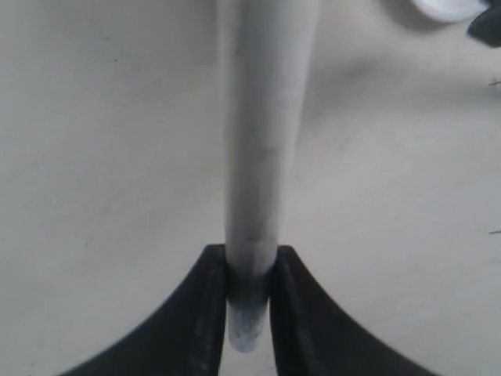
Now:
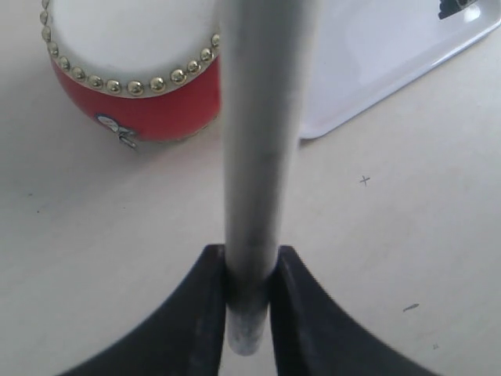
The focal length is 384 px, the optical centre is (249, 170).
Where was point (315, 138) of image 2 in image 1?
[448, 23]
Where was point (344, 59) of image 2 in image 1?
out of view
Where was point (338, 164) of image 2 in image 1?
[467, 62]
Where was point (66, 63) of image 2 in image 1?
out of view
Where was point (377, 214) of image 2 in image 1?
[497, 130]
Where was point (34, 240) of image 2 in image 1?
[115, 94]
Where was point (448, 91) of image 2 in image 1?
out of view
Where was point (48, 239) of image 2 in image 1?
[129, 96]
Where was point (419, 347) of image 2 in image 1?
[495, 272]
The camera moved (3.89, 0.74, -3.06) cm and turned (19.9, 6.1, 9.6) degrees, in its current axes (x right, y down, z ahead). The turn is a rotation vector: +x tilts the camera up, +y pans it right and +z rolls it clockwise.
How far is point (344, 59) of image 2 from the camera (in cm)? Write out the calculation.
Match in image 1: out of view, so can't triangulate
Depth: about 35.5 cm
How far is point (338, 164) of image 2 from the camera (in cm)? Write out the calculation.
Match in image 1: (467, 62)
Lens distortion: small
Without the rotation = (467, 62) rotated by (-19.9, -6.1, -9.6) degrees = (399, 171)
Parallax in x = 399 - 338 = 61 px
Pixels from centre = 399 - 249 = 150 px
Depth = (focal length * move right - pixels from centre * move ahead) / parallax = (384 * 3.89 - 150 * (-3.06)) / 61 = (1493.76 - (-459)) / 61 = 1952.76 / 61 = 32.0 cm
